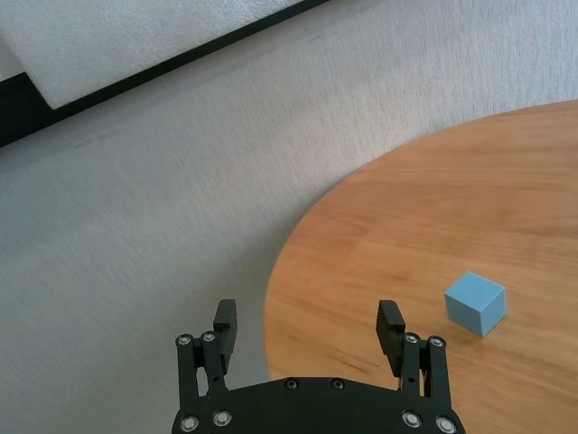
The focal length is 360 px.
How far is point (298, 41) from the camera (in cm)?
46.6
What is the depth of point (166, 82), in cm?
43.0
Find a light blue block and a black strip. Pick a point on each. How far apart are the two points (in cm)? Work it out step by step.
Light blue block: at (474, 298), depth ≈ 26.0 cm
Black strip: at (24, 113), depth ≈ 36.9 cm
Offset in the image plane ≈ 44.8 cm
Depth offset = 36.9 - 26.0 = 10.9 cm
Distance = √(offset in the image plane² + depth offset²) = √(44.8² + 10.9²) = 46.1 cm
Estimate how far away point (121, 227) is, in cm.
48.0
